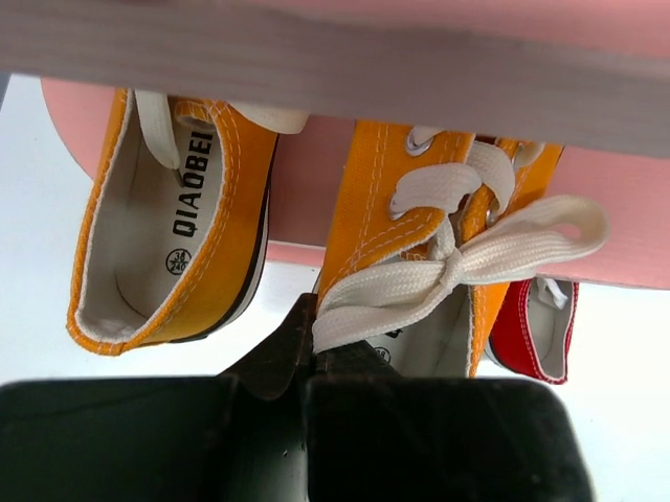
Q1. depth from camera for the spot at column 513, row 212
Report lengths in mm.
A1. 119 millimeters

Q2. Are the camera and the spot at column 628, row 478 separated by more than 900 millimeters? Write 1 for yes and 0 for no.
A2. 0

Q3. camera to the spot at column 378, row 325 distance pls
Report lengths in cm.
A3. 9.9 centimeters

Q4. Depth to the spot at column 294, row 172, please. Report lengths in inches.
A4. 7.4 inches

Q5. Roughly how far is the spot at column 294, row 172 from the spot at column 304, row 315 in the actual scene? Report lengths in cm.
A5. 9.1 centimeters

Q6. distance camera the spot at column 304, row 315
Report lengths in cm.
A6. 11.8 centimeters

